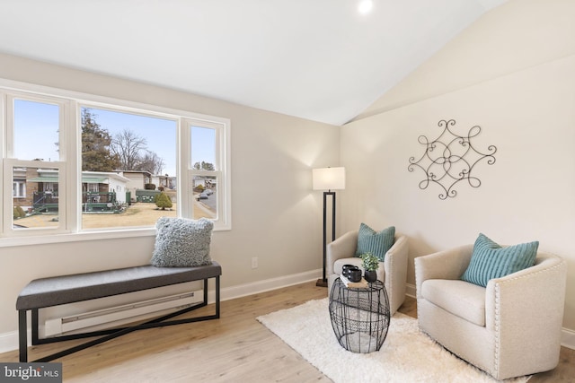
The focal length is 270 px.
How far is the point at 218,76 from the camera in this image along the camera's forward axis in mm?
2676

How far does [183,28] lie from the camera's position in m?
2.13

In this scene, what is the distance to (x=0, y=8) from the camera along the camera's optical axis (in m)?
1.77

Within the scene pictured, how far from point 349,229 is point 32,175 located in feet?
11.5

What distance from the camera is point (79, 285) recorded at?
6.45ft

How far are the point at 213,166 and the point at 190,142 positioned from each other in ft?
1.19

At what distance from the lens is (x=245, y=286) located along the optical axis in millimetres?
3145

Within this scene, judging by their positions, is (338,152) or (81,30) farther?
(338,152)

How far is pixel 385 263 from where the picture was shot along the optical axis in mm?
2598

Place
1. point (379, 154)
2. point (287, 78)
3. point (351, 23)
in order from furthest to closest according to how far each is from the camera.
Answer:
point (379, 154) > point (287, 78) > point (351, 23)

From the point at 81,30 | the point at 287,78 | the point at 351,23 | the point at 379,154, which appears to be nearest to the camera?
the point at 81,30

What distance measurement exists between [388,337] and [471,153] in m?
1.92

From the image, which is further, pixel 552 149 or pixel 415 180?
pixel 415 180

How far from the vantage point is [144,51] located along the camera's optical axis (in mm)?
2254

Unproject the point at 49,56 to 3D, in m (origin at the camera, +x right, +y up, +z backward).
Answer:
(-1.89, 1.08, -2.13)

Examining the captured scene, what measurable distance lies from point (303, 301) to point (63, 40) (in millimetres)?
3148

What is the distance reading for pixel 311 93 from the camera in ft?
10.5

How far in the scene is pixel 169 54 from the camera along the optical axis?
7.64ft

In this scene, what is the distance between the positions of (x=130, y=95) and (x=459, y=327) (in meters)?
3.33

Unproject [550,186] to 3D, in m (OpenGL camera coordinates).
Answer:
(2.14, 0.04, -2.19)

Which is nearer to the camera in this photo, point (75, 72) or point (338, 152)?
point (75, 72)

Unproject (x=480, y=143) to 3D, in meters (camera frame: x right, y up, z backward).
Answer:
(1.87, 0.47, -2.60)

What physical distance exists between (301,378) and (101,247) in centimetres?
200
